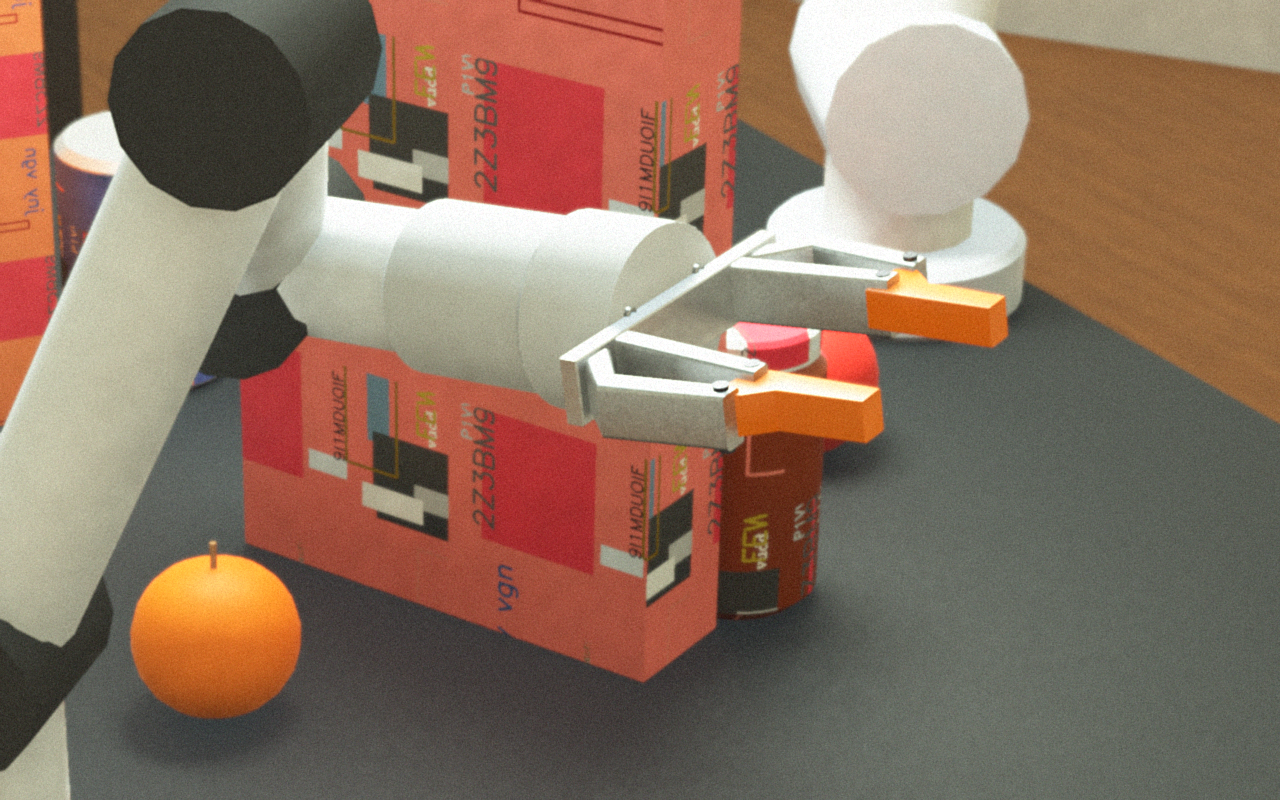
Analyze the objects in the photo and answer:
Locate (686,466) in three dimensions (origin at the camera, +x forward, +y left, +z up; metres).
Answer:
(1.156, -0.017, -0.024)

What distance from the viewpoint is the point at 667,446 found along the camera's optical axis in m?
1.139

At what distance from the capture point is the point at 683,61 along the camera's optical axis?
107.9 centimetres

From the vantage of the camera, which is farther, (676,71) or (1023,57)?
(1023,57)

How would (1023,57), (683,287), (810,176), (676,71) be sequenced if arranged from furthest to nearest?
(1023,57), (810,176), (676,71), (683,287)

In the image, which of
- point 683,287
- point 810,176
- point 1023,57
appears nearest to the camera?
point 683,287

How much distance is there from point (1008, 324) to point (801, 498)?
1.019 ft

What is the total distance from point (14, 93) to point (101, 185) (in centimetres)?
6.2

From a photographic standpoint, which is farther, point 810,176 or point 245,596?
point 810,176

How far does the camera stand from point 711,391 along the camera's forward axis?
0.824m

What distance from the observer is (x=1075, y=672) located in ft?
3.894

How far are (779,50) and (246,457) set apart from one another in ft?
11.345

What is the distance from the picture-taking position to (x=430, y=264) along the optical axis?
0.909 m

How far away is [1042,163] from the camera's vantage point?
13.937 ft

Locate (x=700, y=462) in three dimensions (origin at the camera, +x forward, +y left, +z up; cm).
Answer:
(116.4, -2.2, -2.3)

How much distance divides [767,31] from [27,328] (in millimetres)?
3449

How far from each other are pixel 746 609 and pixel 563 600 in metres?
0.076

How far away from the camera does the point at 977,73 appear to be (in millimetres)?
1412

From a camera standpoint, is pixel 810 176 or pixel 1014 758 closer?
pixel 1014 758

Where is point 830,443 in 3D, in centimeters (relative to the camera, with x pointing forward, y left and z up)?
(132.8, -8.0, -1.8)

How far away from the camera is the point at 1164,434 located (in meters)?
1.376

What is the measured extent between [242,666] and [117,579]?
139 mm

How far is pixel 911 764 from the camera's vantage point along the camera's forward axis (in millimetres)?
1125
